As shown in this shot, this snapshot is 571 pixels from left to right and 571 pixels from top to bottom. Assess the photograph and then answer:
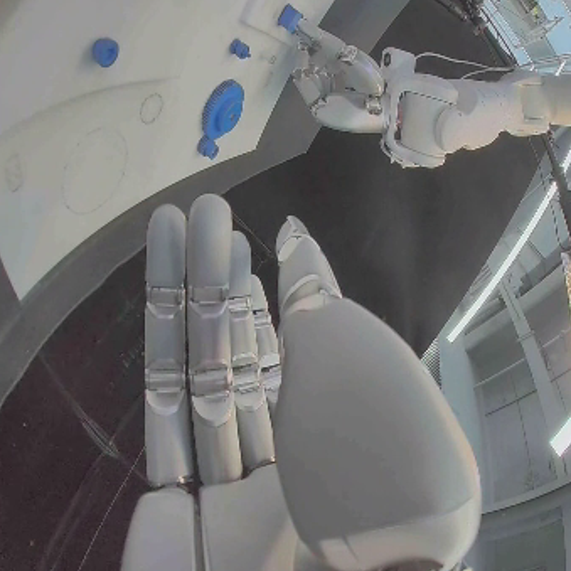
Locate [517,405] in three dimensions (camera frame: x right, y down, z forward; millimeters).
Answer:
(2325, 902, 1361)

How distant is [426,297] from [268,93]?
1145mm

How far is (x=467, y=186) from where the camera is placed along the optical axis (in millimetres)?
810

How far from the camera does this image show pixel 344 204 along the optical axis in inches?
38.34

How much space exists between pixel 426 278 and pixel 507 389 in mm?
1905

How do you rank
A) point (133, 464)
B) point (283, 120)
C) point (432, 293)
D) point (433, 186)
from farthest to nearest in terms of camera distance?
point (432, 293) > point (433, 186) > point (133, 464) > point (283, 120)

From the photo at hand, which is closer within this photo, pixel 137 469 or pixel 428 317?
pixel 137 469

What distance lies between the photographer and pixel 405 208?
935 mm

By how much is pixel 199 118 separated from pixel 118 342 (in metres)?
0.670

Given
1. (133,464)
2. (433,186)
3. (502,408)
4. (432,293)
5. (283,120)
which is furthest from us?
(502,408)

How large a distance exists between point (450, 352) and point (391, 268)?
150.3 centimetres

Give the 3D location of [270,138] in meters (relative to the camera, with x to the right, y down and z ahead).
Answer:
(-0.037, -0.247, 0.450)

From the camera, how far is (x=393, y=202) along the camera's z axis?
93.0cm

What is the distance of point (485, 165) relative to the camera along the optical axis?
29.34 inches

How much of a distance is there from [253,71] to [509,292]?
9.204 feet

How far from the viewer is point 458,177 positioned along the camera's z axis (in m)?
0.809

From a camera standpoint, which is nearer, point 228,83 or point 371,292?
point 228,83

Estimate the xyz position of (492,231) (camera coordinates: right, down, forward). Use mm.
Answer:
(1036, -262, 844)

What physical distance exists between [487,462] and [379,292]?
2.016 metres

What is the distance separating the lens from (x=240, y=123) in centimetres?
31.8

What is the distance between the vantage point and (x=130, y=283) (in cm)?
71.9

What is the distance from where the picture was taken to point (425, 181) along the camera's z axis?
0.862 metres

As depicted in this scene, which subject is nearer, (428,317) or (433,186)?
(433,186)
